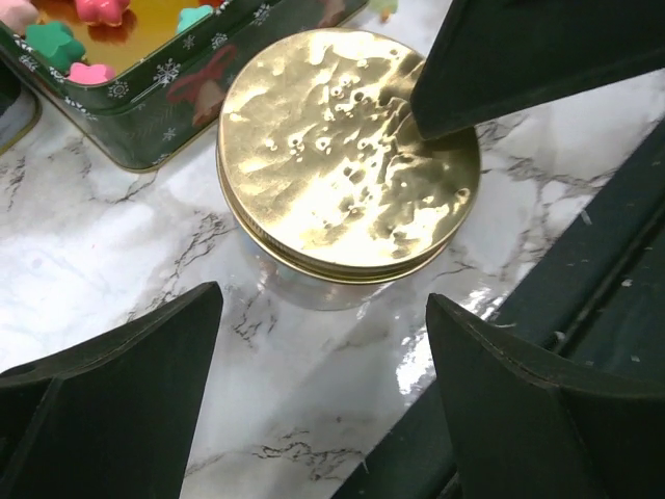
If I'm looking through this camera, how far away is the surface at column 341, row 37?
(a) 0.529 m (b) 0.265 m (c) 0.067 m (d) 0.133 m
(d) 0.133 m
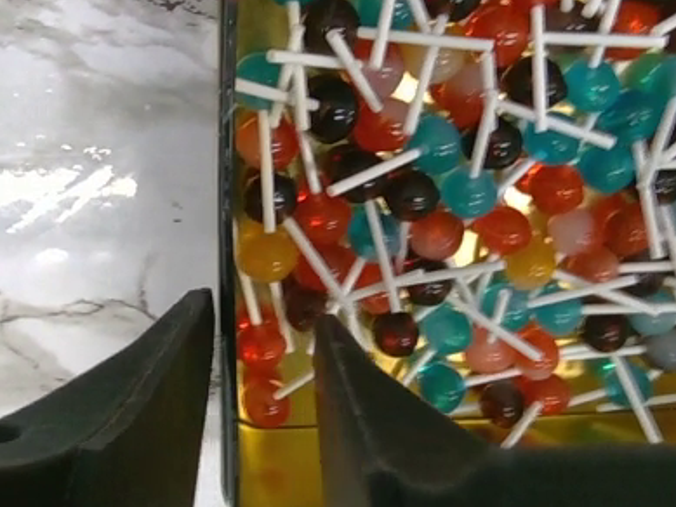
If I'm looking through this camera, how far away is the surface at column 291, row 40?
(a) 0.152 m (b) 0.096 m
(a) 0.152 m
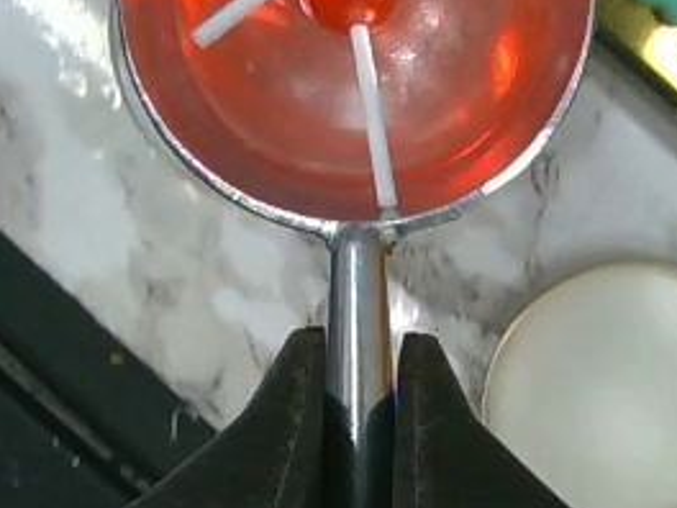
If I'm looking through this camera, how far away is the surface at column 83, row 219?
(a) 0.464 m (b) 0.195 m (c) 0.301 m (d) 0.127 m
(c) 0.301 m
